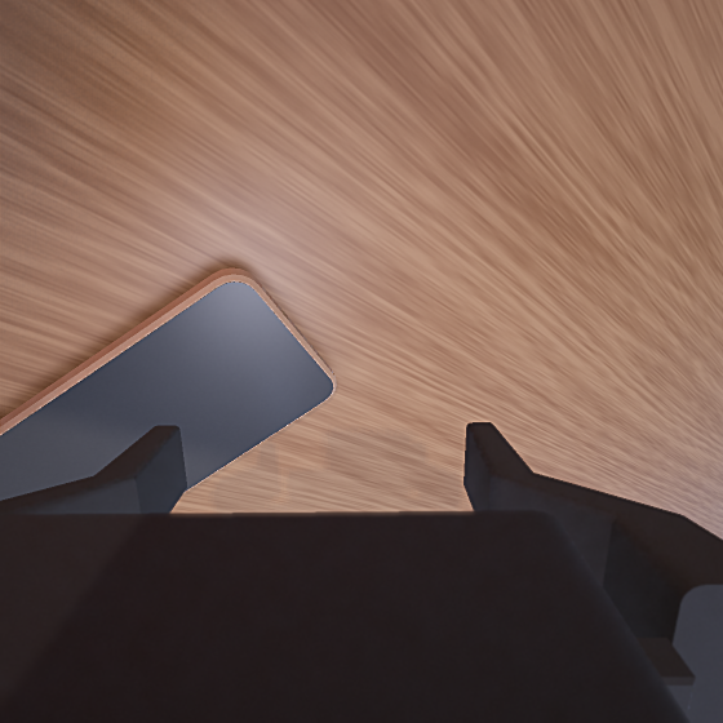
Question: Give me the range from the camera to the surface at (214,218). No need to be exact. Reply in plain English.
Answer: The camera sees the surface at (214,218) at a depth of 16 centimetres.

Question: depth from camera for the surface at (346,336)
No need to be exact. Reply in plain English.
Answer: The surface at (346,336) has a depth from the camera of 21 centimetres.

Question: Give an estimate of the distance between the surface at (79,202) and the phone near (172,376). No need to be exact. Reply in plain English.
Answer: The actual distance between the surface at (79,202) and the phone near (172,376) is close to 7 centimetres.

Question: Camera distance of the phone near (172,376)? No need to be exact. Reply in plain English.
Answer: Relative to the camera, the phone near (172,376) sits at a depth of 18 centimetres.

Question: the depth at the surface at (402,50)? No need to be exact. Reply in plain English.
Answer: Seen from the camera, the surface at (402,50) lies at a depth of 15 centimetres.

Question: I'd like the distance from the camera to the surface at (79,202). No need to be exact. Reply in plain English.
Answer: The scene depth at the surface at (79,202) is 14 centimetres.

